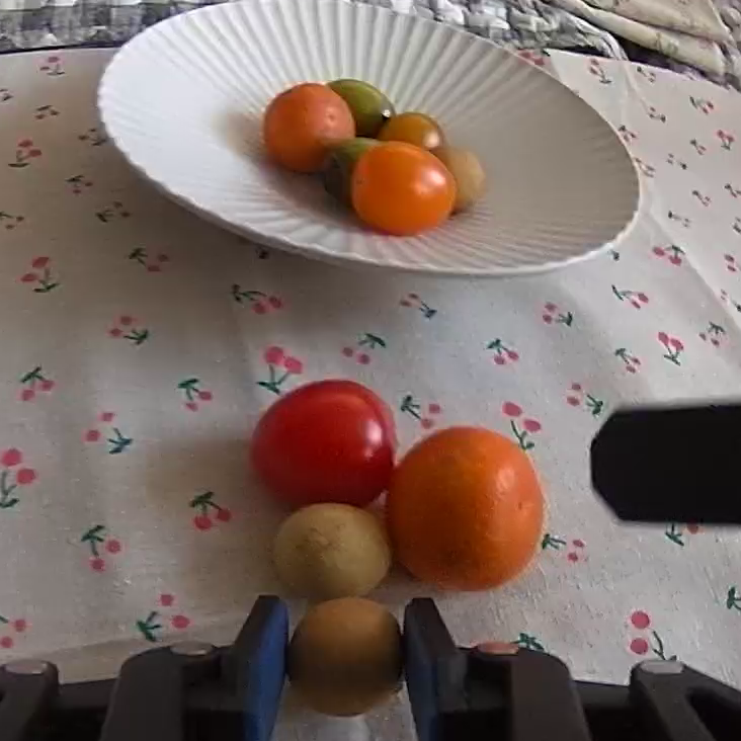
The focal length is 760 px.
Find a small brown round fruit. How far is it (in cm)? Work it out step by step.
Location: (345, 653)
Edges: (344, 598), (344, 716)
Span in pixels = 716 − 598 = 118 px
Actual span ≈ 2.3 cm
Distance from the camera = focal length × actual span / span in pixels = 760 × 2.3 / 118 = 14.8 cm
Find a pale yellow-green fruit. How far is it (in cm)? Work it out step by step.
Location: (331, 551)
Edges: (273, 560), (389, 543)
Span in pixels = √((389 − 273)² + (560 − 543)²) = 117 px
Actual span ≈ 2.8 cm
Distance from the camera = focal length × actual span / span in pixels = 760 × 2.8 / 117 = 18.2 cm
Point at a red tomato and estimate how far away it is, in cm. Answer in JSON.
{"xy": [323, 442], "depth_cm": 18.6}
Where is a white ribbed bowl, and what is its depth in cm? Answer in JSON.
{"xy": [194, 91], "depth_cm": 28.3}
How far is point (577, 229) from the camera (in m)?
0.25
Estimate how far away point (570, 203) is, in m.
0.27
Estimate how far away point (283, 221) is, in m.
0.23
